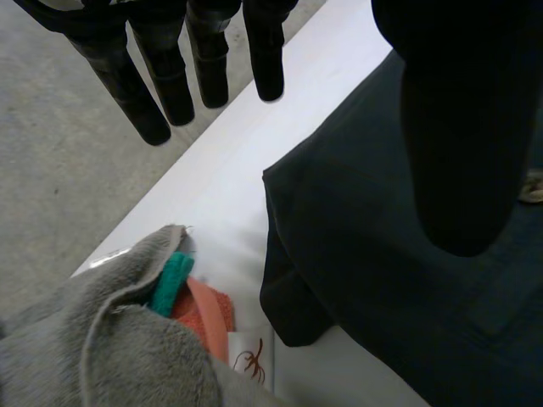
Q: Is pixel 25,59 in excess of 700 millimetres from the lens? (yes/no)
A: no
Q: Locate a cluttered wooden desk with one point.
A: This photo doesn't show any cluttered wooden desk.
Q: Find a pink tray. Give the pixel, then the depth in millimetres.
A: I can't see the pink tray here.
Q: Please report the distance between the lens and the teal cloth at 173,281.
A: around 252 millimetres
